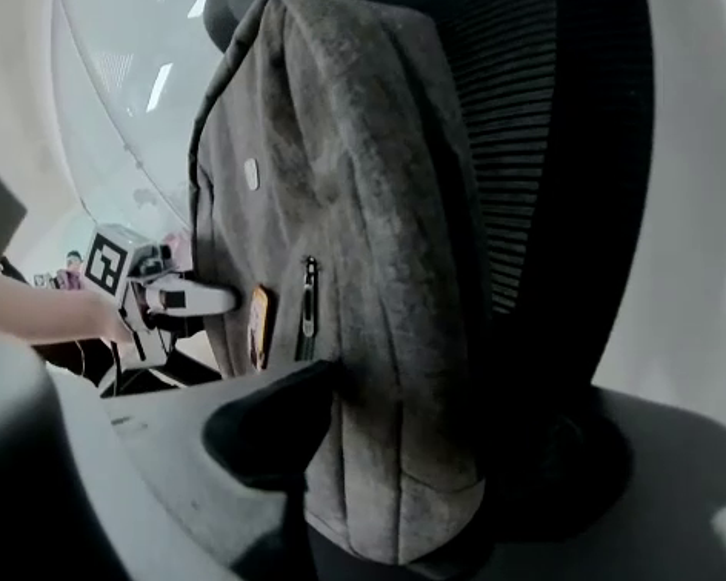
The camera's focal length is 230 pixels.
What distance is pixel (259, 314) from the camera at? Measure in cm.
18.3 centimeters
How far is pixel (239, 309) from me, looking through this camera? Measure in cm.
22.7 centimeters
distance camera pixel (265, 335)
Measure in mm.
184 millimeters
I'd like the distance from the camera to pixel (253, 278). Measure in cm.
19.1 centimeters
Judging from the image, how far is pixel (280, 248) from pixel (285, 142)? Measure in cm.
6.8 centimeters
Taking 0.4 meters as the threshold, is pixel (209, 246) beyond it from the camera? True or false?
False
